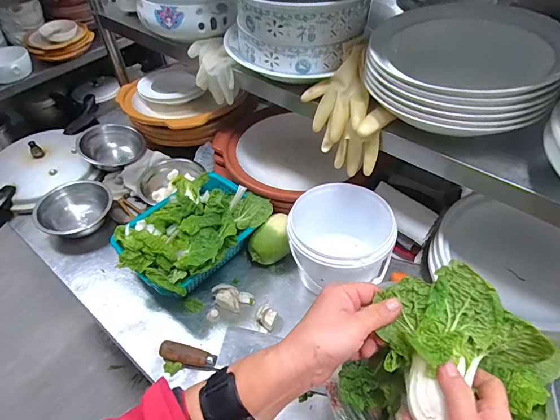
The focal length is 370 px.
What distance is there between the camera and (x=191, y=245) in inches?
27.49

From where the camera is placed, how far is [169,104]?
44.48 inches

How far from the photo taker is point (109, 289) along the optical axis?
79.2 cm

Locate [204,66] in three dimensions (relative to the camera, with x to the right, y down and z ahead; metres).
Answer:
(-0.169, -0.322, 0.829)

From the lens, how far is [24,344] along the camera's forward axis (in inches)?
60.53

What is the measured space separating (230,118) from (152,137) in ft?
0.784

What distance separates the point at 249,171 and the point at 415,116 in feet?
1.439

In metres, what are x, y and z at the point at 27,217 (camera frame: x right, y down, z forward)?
(-0.634, 0.018, 0.929)

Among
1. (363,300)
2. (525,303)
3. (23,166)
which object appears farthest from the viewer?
(23,166)

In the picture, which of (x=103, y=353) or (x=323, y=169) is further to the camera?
(x=103, y=353)

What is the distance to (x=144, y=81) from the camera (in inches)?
43.49

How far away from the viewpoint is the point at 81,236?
87.2cm

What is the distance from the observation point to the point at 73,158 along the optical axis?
1.011 meters

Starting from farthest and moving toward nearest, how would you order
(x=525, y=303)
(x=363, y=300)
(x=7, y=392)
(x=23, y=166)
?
(x=7, y=392) → (x=23, y=166) → (x=525, y=303) → (x=363, y=300)

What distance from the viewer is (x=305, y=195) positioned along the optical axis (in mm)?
756

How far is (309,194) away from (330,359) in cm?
46.4

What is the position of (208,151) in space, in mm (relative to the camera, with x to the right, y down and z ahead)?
(-203, -166, 1055)

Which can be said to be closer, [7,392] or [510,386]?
[510,386]

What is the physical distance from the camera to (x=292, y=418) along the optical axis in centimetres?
61.8

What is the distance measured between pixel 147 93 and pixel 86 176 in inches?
11.97

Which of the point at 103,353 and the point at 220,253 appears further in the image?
the point at 103,353

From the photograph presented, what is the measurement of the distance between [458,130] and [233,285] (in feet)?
1.717

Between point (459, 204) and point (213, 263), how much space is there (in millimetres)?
522
